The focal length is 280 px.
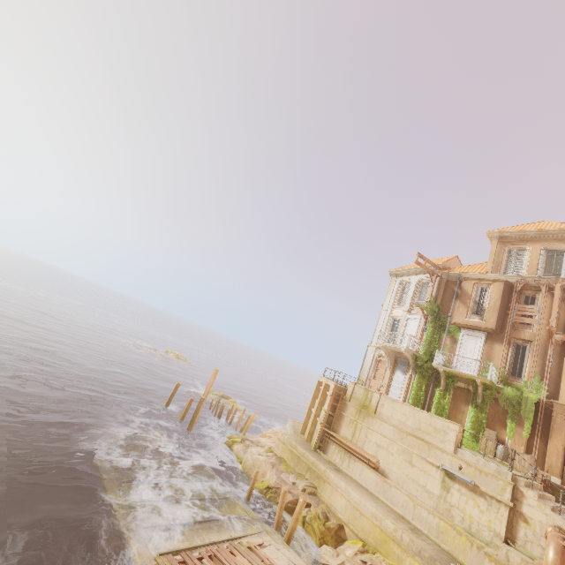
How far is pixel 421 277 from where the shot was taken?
89.0 feet

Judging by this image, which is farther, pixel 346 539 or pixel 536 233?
pixel 536 233

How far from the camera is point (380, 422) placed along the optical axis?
18.9 m

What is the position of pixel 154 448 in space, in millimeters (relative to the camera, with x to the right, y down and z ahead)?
(-8689, 11197, 19109)

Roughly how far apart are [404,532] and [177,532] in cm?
1058

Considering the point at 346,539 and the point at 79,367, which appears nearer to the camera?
the point at 346,539

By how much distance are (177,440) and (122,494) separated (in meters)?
10.5

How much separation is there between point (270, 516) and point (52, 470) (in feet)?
39.4

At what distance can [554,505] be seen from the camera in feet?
40.8

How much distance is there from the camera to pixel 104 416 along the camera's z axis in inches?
870

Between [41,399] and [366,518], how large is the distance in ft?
76.1

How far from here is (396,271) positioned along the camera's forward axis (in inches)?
1178

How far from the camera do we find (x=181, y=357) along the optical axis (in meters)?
59.1

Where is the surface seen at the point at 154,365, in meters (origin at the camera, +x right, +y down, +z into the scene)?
(-21.68, 13.93, 47.69)

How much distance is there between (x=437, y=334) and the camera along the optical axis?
23438mm

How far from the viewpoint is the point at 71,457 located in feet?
51.4

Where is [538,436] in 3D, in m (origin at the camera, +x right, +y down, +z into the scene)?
(15.65, 9.43, 17.30)

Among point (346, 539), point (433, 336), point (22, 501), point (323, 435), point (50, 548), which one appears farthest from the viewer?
point (433, 336)

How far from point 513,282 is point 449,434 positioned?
1328 cm

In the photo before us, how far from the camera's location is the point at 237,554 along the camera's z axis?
37.7 ft

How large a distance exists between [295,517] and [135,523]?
7.45 metres

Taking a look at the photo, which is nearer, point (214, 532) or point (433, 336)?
point (214, 532)

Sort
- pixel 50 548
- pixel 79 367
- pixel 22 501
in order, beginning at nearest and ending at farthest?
1. pixel 50 548
2. pixel 22 501
3. pixel 79 367
